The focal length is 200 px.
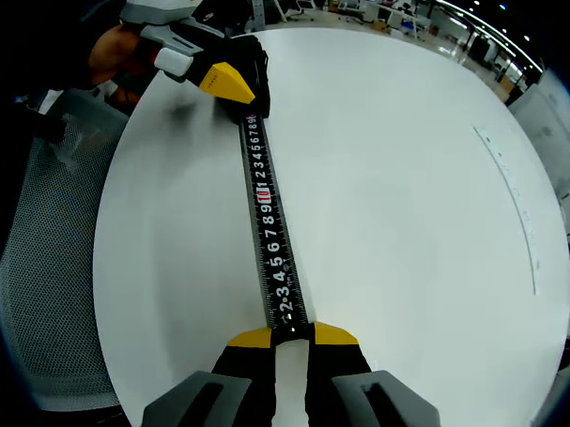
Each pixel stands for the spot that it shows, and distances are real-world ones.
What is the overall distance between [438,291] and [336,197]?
0.393 ft

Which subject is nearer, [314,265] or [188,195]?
[314,265]

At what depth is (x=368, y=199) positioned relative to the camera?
0.151 metres

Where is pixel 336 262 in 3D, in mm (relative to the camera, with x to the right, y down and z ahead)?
(36, 34, 134)

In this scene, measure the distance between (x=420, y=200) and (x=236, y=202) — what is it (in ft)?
0.525

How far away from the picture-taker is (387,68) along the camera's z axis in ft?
0.772

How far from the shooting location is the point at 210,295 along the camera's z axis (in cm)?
12.9

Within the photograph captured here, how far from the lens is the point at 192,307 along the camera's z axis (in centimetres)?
12.6

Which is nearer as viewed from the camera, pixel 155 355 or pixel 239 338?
pixel 239 338

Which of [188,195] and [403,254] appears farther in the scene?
[188,195]

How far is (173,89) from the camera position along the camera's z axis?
0.230m

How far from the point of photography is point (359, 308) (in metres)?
0.122

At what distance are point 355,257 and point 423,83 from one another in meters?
0.338

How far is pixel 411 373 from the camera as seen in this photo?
0.096m

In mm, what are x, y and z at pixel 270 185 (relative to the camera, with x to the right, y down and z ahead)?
(-10, -20, 140)

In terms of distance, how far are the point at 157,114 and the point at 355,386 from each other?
0.325 m

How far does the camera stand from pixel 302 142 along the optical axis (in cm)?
17.3
